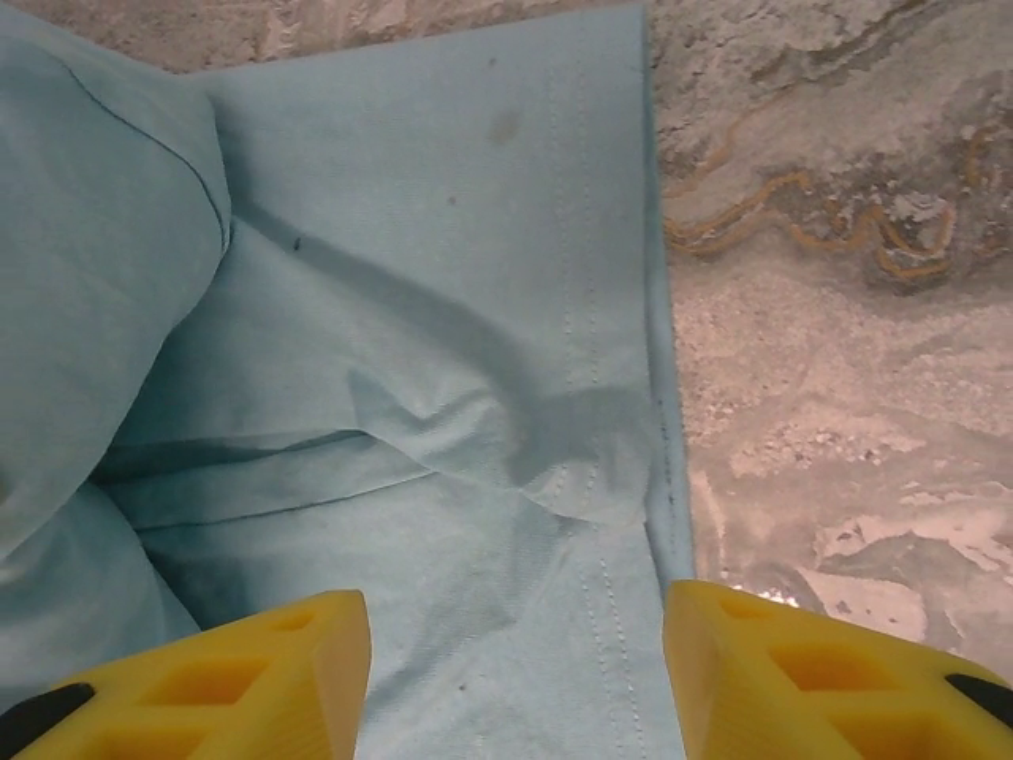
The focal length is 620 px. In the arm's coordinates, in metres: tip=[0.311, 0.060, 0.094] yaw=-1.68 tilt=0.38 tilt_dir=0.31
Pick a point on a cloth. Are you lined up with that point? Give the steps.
Cloth: pixel (409, 402)
Where the gripper would land: (557, 488)
Gap right in the image ≈ -0.037 m
Gap up in the image ≈ 0.024 m
Image right, in the arm's axes = (cos(yaw), sin(yaw)) = (cos(-1.68), sin(-1.68)) = (-0.109, -0.994)
Image up, in the arm's axes = (-sin(yaw), cos(yaw)) = (0.994, -0.109)
Move = gap right * image right + gap up * image up = -0.037 * (-0.109, -0.994) + 0.024 * (0.994, -0.109) = (0.028, 0.034) m
Goal = tip + move = (0.311, 0.060) + (0.028, 0.034) = (0.339, 0.094) m
Length of the move = sqrt(0.028^2 + 0.034^2) = 0.044 m
Lined up (within 0.02 m)? 0.044 >= 0.02, so no
